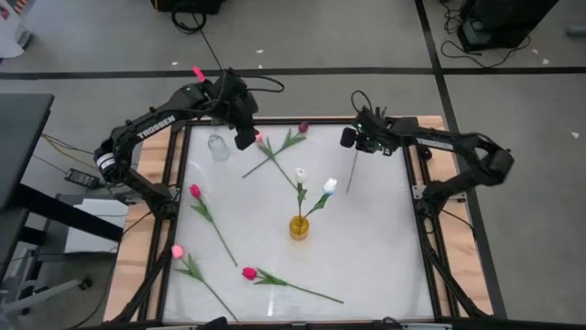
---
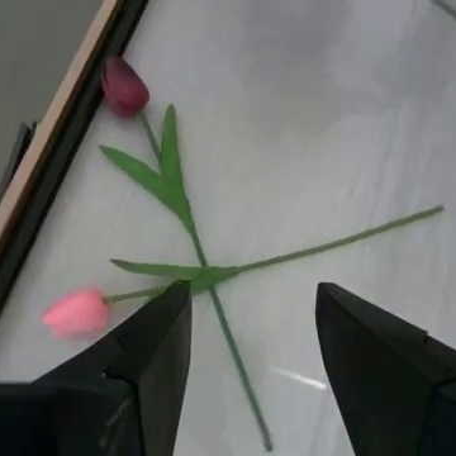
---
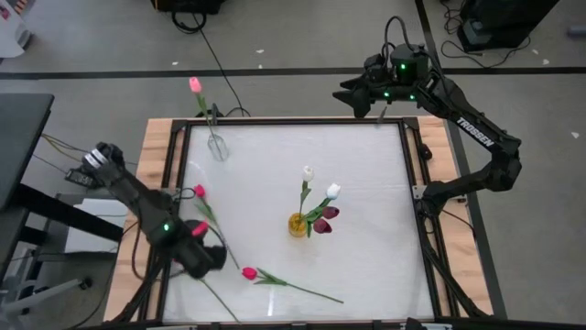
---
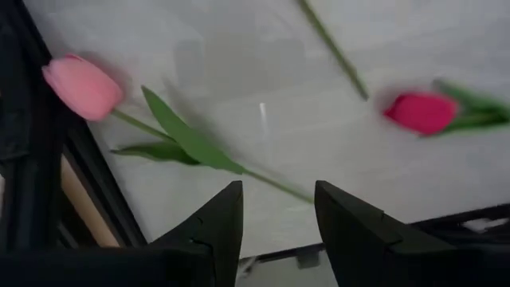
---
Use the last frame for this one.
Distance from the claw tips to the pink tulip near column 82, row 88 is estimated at 15.6 centimeters.
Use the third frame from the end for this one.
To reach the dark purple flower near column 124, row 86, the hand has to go left.
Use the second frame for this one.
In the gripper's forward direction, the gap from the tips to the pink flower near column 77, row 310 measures 16.4 centimeters.
